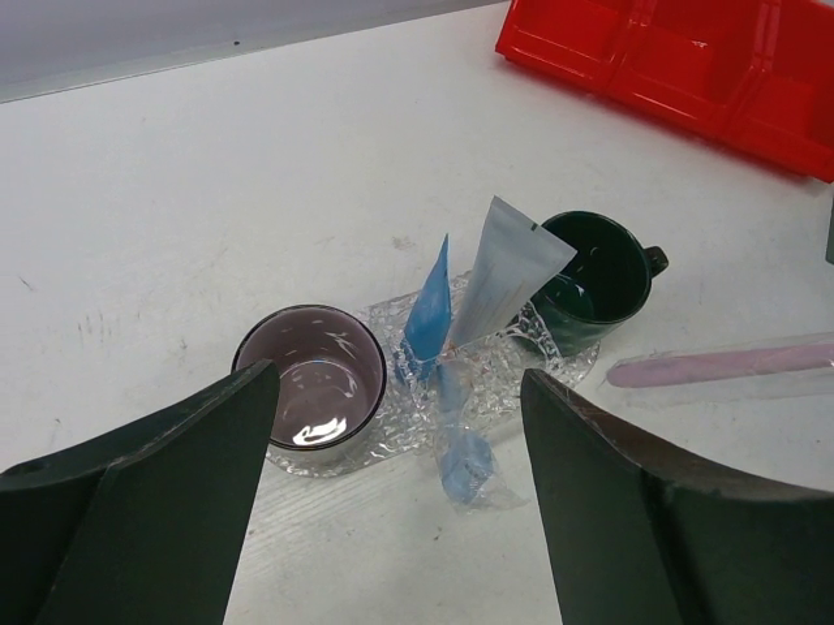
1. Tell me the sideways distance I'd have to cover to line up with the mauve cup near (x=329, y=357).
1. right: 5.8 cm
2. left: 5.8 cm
2
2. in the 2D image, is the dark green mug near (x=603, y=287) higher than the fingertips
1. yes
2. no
1
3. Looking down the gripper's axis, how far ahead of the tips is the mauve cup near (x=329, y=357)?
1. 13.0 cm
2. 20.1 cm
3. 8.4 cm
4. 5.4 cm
1
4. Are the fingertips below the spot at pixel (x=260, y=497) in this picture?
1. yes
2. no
2
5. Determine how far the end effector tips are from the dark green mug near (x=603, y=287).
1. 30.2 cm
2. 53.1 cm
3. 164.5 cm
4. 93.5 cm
1
